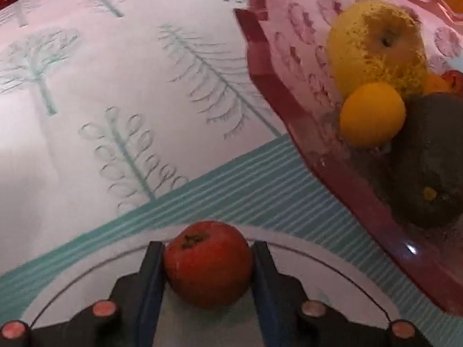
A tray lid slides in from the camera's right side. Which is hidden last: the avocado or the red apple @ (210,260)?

the red apple

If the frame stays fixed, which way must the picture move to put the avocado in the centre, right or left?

left

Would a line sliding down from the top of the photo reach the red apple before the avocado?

no

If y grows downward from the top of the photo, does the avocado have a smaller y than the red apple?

yes

